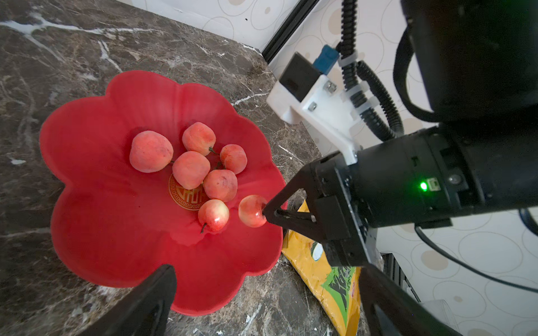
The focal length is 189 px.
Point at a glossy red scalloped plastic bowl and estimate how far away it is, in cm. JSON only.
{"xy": [96, 122], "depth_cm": 17.1}
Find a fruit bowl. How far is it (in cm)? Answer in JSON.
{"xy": [101, 189], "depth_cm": 16.5}
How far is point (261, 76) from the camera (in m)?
0.524
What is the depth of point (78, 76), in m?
0.216
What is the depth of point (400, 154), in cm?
12.0
